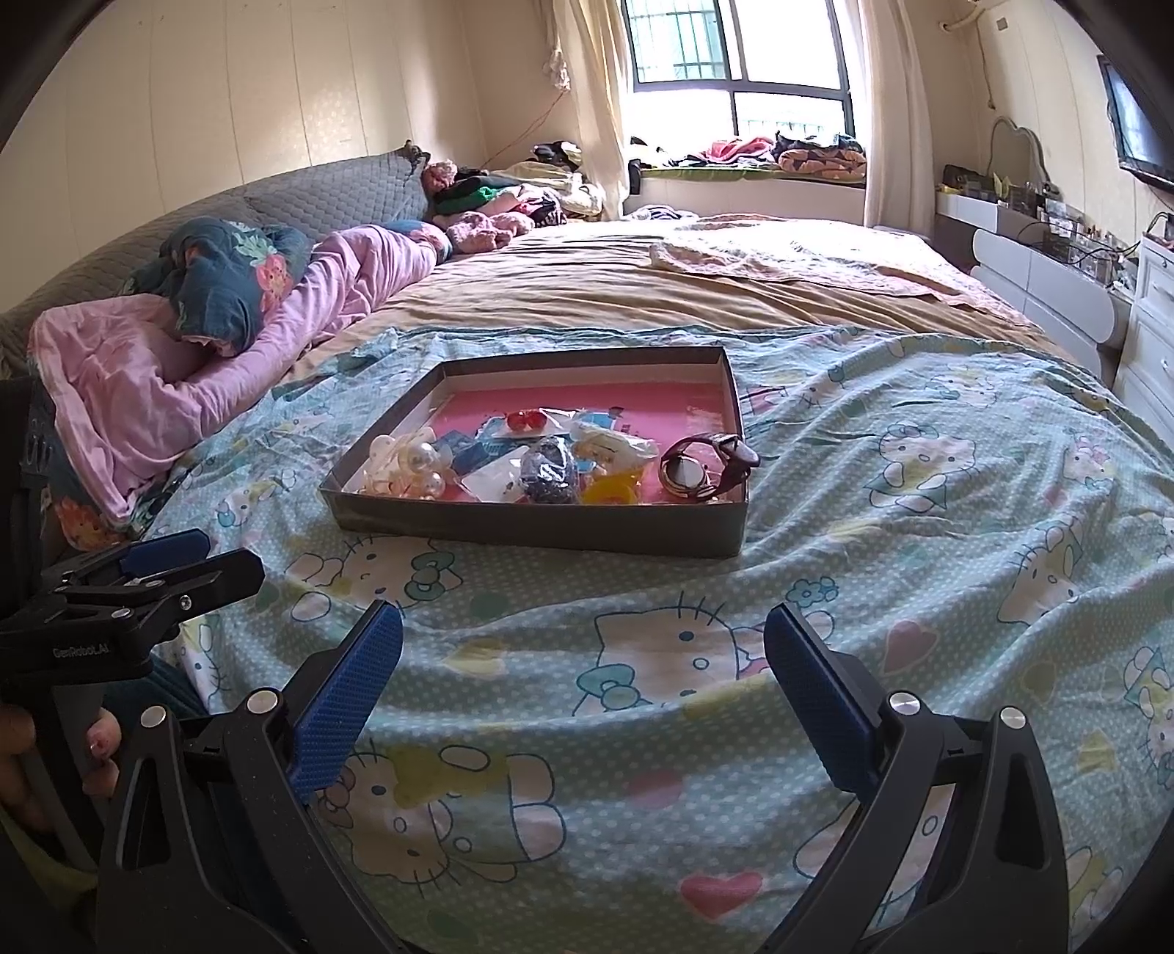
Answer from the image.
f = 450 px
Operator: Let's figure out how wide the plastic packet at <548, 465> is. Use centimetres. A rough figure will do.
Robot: Close to 3 cm.
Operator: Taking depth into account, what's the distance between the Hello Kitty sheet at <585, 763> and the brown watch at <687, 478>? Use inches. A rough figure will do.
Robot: About 8 in.
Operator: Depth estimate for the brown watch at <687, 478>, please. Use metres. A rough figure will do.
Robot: 0.30 m.
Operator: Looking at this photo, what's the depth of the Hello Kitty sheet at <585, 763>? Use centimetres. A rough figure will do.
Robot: About 16 cm.
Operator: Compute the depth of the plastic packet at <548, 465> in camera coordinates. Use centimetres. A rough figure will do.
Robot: Roughly 28 cm.
